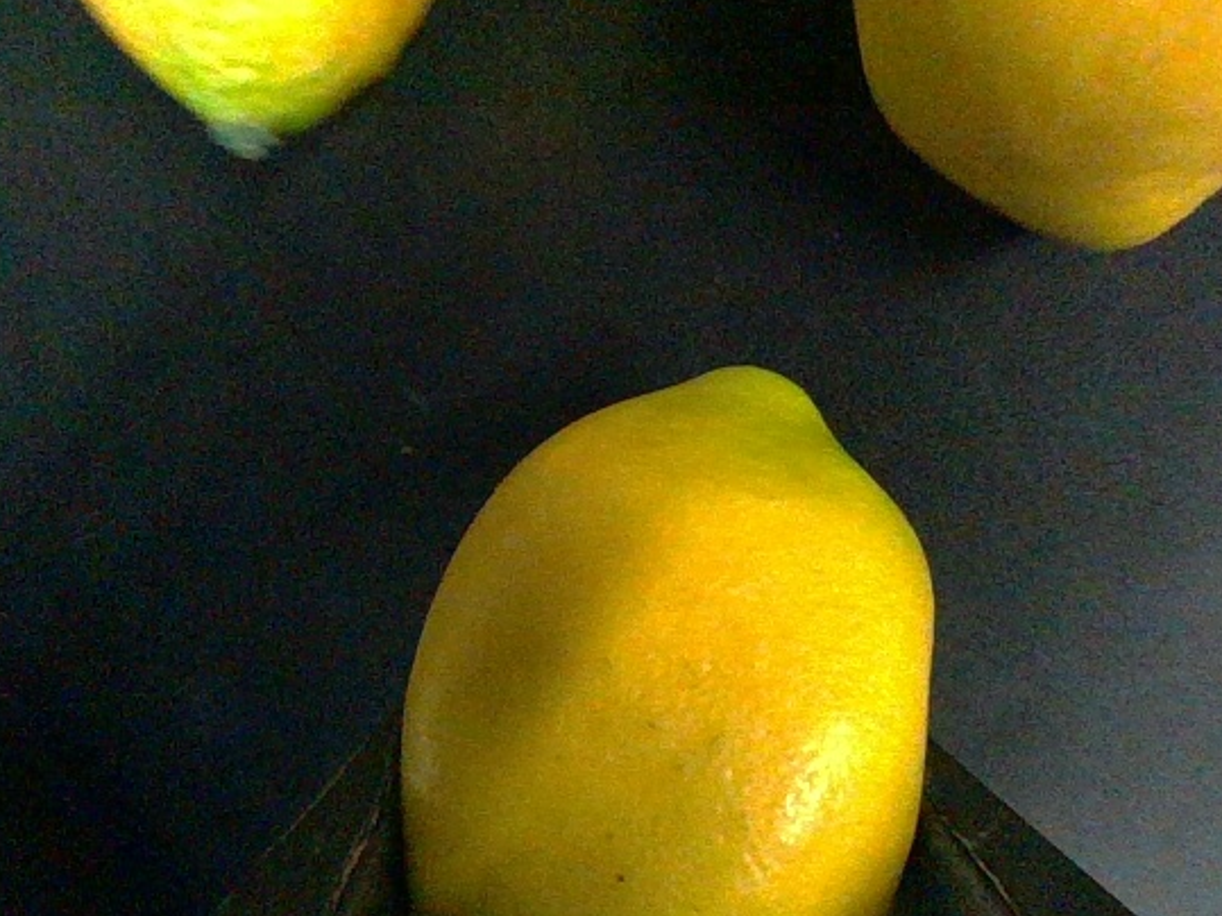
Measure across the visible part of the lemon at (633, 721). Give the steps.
Actual span ≈ 4.6 cm
Edges: (404, 721), (928, 721)
Apparent span = 928 - 404 = 524 px
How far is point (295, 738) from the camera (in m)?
0.19
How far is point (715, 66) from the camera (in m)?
0.15
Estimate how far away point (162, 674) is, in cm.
20.0
